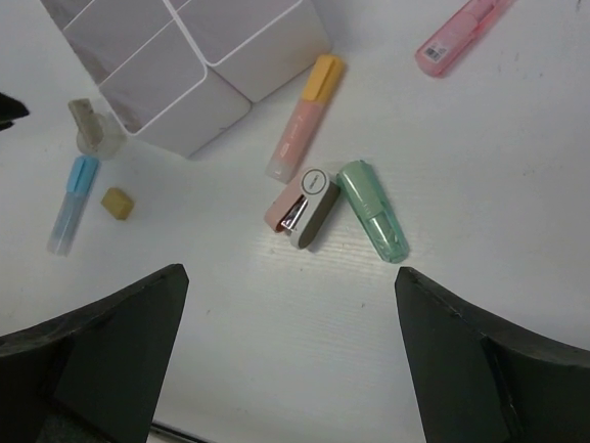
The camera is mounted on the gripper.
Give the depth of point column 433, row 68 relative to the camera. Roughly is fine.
Approximately 0.31 m
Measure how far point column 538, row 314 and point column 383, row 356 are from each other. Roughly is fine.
Approximately 0.11 m
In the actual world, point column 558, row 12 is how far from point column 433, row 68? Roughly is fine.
Approximately 0.09 m
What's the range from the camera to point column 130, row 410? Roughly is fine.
Approximately 0.10 m
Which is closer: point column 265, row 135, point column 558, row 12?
Point column 558, row 12
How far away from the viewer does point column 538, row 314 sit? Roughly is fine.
Approximately 0.26 m
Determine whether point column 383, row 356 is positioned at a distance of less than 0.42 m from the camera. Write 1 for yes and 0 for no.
1
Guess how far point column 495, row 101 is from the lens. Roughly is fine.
Approximately 0.29 m
